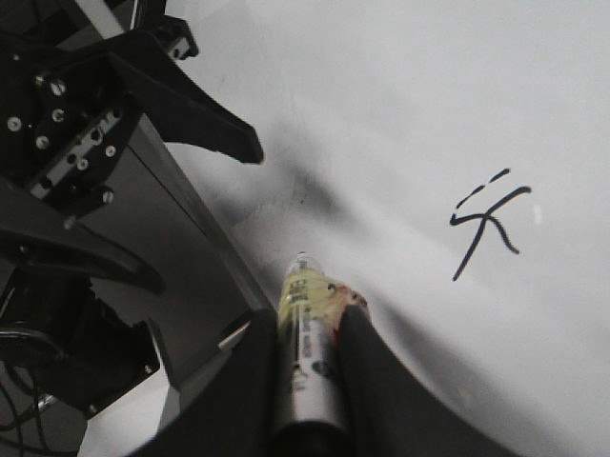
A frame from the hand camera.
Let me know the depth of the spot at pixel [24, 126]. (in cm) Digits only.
18.3

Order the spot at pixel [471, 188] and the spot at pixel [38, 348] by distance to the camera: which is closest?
spot at pixel [471, 188]

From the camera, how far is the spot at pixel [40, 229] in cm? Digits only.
16.8

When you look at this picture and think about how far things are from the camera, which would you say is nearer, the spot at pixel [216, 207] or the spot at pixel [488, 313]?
spot at pixel [488, 313]

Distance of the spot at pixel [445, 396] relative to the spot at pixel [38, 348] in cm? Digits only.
35.3

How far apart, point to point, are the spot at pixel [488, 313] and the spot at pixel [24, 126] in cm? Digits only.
20.8

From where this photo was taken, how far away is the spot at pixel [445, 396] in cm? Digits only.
22.6

